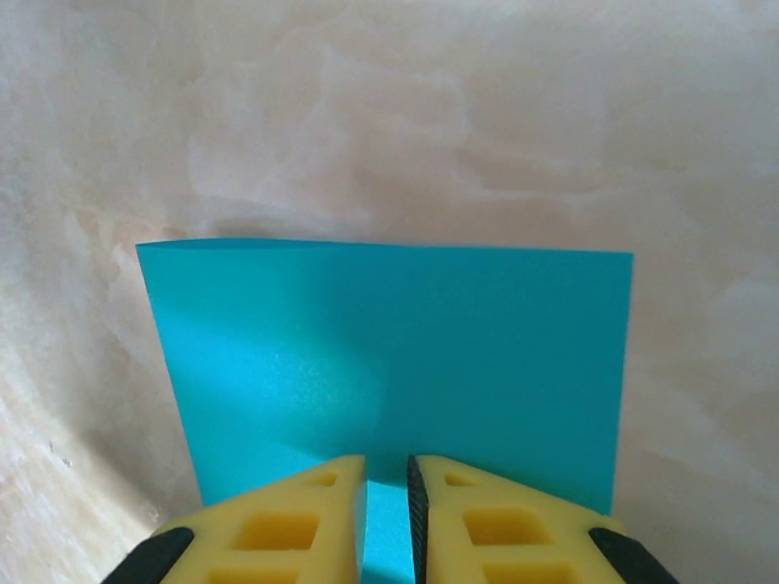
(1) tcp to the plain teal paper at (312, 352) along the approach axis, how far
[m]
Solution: 0.012
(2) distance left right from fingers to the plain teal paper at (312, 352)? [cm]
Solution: left: 1.6
